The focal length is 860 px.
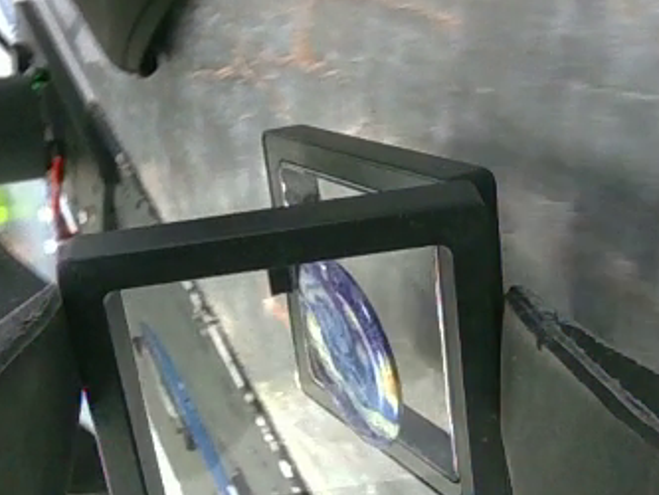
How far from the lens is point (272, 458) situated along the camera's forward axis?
0.311 meters

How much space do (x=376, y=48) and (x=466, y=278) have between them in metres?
0.084

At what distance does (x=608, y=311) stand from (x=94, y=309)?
0.090 meters

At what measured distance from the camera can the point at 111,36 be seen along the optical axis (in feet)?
1.070

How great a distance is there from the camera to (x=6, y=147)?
46.9cm

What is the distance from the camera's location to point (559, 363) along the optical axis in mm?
112

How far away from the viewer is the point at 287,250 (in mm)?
135

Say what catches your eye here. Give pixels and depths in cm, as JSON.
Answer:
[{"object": "lid", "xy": [278, 248], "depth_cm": 13.5}]

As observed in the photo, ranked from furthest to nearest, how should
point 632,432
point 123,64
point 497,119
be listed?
point 123,64 → point 497,119 → point 632,432

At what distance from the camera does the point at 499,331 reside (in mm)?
145

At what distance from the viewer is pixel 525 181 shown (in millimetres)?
168

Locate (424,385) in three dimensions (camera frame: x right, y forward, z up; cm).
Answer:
(1.7, 15.7, -2.5)

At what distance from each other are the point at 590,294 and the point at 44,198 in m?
0.496

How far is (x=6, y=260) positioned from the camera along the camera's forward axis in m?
0.199

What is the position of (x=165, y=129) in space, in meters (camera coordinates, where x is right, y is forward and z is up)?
(-0.069, 0.354, 0.049)

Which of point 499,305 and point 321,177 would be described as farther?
point 321,177

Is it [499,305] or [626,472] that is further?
[499,305]

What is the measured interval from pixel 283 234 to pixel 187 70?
0.663 feet
